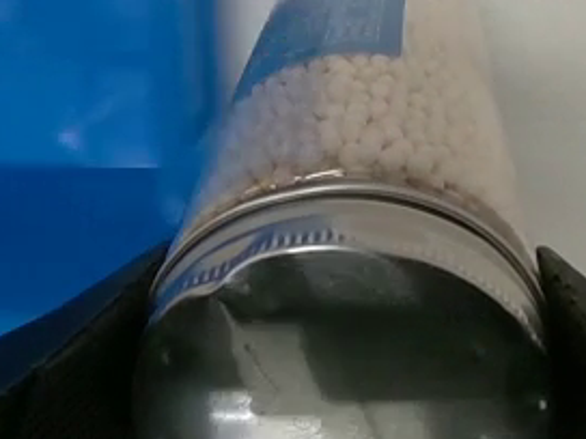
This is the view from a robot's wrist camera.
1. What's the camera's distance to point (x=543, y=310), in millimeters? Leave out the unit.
118
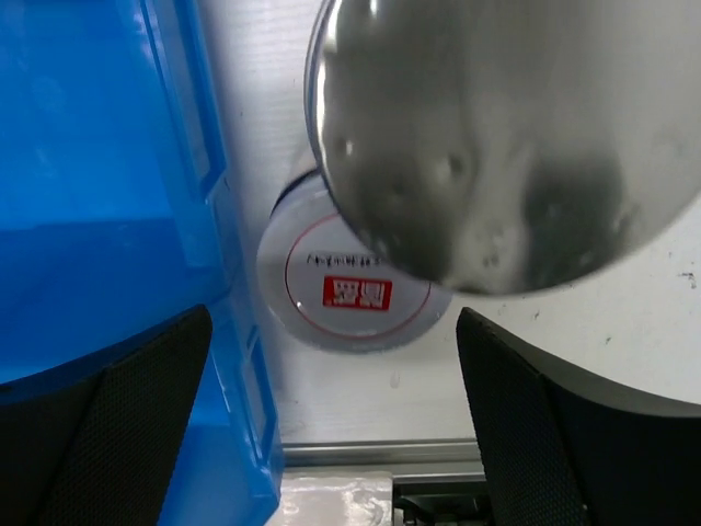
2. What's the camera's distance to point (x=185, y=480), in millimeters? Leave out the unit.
246
